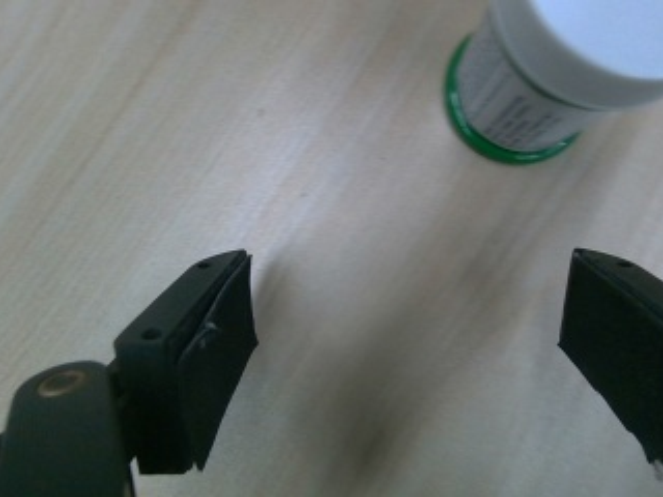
How far is the spot at (71,25) from me, looking through this camera (inches)? Round it. Leave out the unit.
5

What's the range from the camera to the spot at (624,201) (inches)? Round it. Leave out the unit.
5

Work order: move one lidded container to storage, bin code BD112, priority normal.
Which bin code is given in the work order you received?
BD112

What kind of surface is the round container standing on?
A light wood-grain surface

Depth reading at the bottle at (589,83) (inches)? Round it. Leave out the unit.
3

Please determine how far apart the spot at (71,25) and the bottle at (589,83) are. Measure in inches. Round it. Leave out the unit.
5

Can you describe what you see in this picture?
My open black gripper jaws are over a pale wood-grain surface, with a white-lidded round container that has a green rim at its base near the top right.

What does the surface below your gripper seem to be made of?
Wood or wood-look laminate

